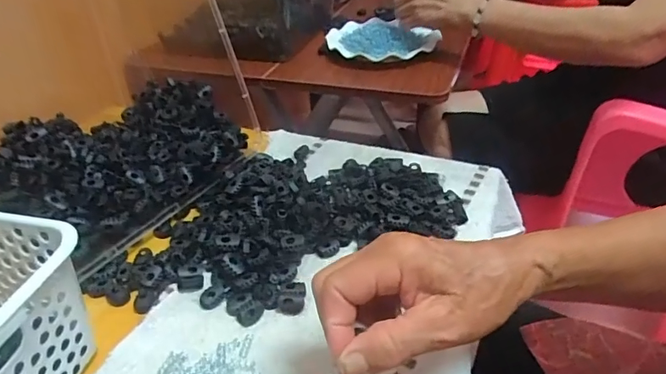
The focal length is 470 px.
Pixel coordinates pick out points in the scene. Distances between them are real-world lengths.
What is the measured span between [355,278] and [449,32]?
1.983 ft

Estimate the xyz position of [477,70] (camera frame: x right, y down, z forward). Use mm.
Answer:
(464, -374, 1522)

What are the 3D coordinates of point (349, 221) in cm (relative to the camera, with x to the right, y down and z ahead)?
(1.7, 3.4, 46.2)

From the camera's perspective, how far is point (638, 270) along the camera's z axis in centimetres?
31.6

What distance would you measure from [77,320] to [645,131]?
0.727 m

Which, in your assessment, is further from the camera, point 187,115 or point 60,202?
point 187,115

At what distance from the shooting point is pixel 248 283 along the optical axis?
39.9cm

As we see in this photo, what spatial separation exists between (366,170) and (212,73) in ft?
1.188

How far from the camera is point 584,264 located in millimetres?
297

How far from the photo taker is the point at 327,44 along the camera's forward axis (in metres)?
0.794

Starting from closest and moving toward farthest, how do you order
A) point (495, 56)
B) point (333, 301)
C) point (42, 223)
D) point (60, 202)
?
point (333, 301), point (42, 223), point (60, 202), point (495, 56)

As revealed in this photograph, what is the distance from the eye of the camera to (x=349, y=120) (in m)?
1.589

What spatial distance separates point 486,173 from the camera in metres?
0.546

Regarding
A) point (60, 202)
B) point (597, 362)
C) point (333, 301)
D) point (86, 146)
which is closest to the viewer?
point (333, 301)

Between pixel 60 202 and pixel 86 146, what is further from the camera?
pixel 86 146

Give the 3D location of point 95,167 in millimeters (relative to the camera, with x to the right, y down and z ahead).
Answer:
(-253, -21, 496)

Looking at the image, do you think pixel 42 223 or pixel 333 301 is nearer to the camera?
pixel 333 301

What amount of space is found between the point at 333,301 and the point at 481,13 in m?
0.549

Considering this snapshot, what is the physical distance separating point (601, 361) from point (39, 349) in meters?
0.442

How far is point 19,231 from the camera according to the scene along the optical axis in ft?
1.091

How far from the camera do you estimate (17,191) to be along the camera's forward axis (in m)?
0.445

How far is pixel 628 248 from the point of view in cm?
31.3

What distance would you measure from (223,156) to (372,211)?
0.610 feet
